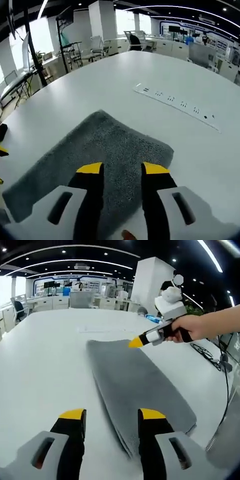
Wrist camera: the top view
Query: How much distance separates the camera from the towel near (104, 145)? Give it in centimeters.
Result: Approx. 19.4 centimeters
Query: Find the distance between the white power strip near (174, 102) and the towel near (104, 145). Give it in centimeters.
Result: Approx. 22.0 centimeters
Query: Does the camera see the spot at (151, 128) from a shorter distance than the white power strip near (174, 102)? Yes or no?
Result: Yes
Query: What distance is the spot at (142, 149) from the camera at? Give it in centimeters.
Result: Approx. 17.5 centimeters
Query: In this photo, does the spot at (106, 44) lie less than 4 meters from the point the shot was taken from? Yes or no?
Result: Yes
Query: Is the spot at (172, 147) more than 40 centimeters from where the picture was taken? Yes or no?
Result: No
